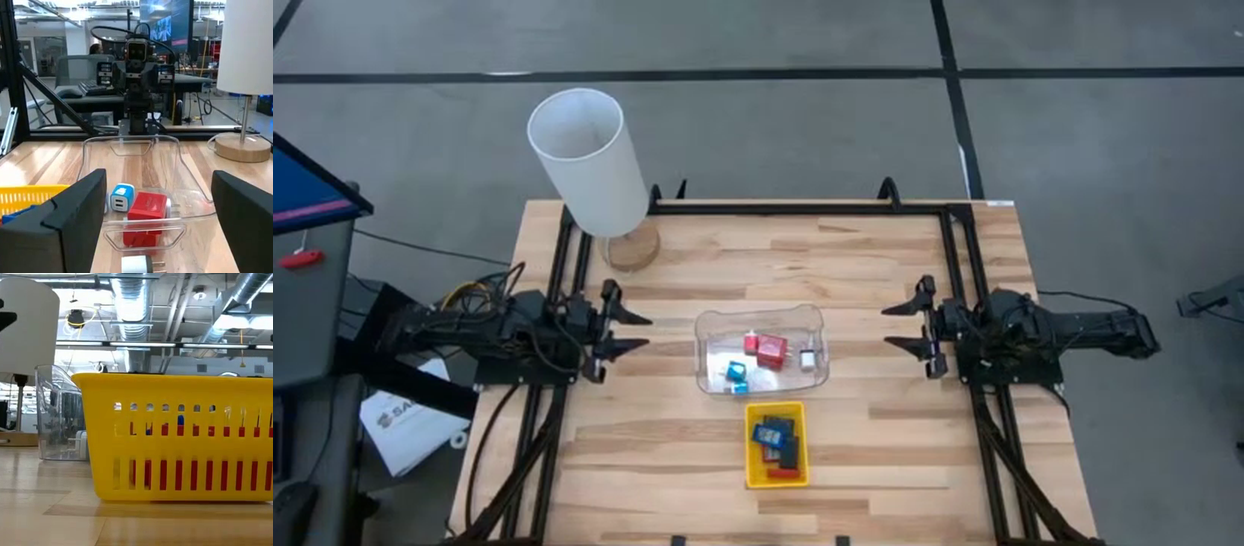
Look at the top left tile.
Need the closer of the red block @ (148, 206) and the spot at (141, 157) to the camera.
red block @ (148, 206)
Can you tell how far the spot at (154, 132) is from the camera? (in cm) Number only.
77.1
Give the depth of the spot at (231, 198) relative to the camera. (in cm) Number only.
8.7
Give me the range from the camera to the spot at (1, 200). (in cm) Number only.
38.4
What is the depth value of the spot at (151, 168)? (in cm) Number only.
58.7
